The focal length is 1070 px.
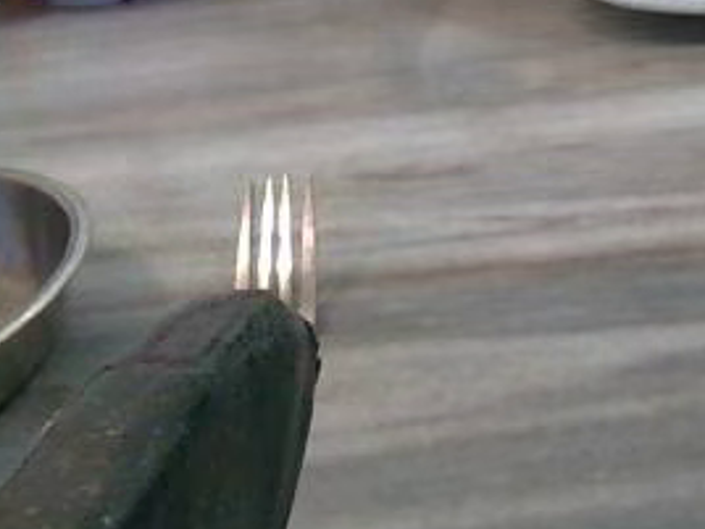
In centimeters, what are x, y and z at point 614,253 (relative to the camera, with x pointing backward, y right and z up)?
(-30.4, 7.7, 0.3)

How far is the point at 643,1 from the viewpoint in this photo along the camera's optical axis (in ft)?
1.484

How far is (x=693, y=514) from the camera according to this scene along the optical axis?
0.207 meters

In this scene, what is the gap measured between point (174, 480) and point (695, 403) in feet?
0.623

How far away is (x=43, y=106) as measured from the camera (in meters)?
0.503

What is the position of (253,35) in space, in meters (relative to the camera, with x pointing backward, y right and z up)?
(-0.556, -0.048, 0.116)

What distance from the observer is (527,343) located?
0.890 feet

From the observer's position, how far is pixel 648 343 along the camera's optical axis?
0.860 feet

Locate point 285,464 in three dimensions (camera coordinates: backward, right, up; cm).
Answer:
(-9.7, -0.6, -1.8)

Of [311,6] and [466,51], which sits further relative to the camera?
[311,6]

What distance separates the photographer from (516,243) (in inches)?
12.60

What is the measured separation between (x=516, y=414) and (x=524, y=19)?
1.050ft

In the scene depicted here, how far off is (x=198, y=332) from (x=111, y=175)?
1.107ft

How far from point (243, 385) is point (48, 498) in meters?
0.020

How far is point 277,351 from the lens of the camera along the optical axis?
0.307 feet

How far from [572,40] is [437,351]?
0.832 feet

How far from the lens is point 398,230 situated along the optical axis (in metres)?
0.339

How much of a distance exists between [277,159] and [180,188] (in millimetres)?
38

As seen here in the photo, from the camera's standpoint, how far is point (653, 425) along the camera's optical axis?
0.234 metres
